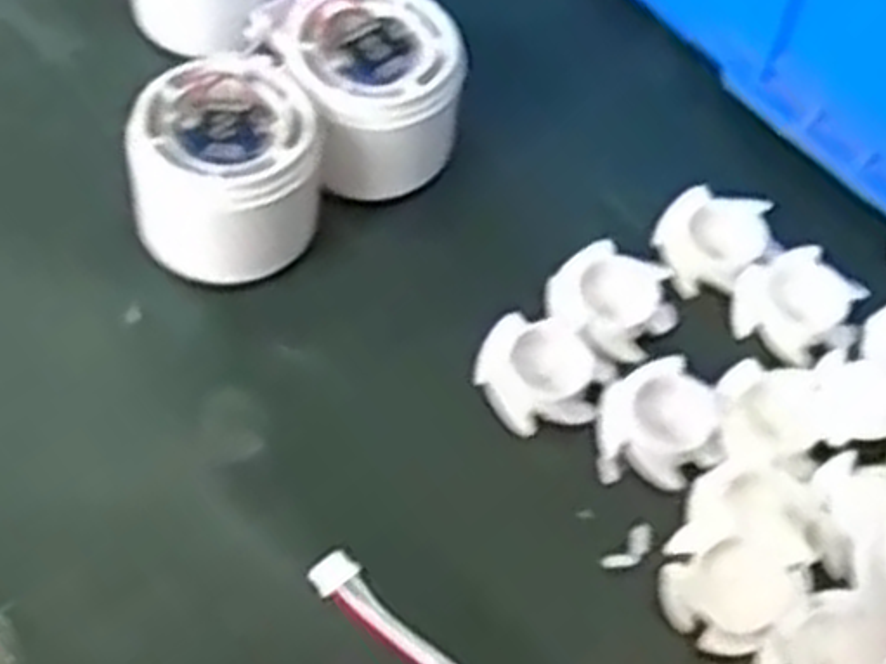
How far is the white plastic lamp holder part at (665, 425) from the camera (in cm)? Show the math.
Endpoints: (668, 357), (668, 493)
True size ≈ 4.4 cm
Size in the image = 493 - 357 = 136 px
Focal length ≈ 1380 px
Depth = focal length · true size / size in the image = 1380 · 4.4 / 136 = 44.6 cm
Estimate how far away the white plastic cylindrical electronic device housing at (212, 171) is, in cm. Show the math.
Endpoints: (222, 56), (222, 288)
True size ≈ 7.6 cm
Size in the image = 288 - 56 = 232 px
Depth = focal length · true size / size in the image = 1380 · 7.6 / 232 = 45.2 cm
